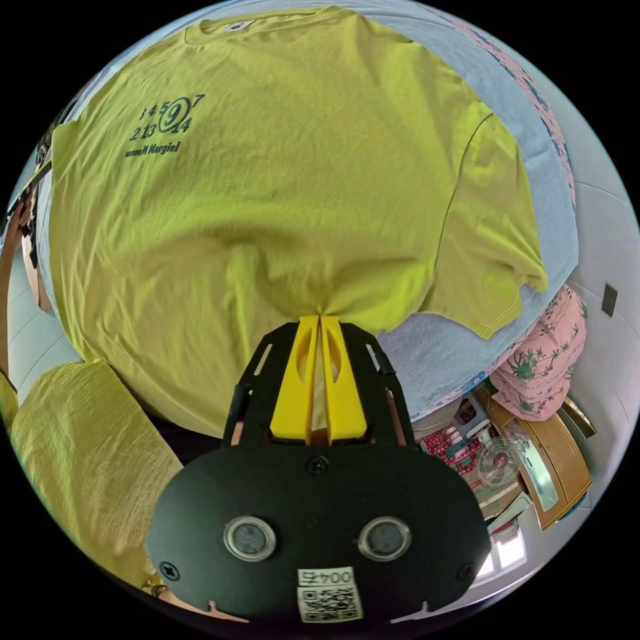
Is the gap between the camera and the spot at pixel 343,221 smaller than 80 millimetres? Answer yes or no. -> No.
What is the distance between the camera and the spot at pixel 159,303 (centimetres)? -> 16.7
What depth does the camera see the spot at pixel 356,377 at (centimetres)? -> 7.8
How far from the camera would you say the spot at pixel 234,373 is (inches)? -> 8.7
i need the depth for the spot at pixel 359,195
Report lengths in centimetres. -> 13.9
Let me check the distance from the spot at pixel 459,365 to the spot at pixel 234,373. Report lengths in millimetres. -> 347
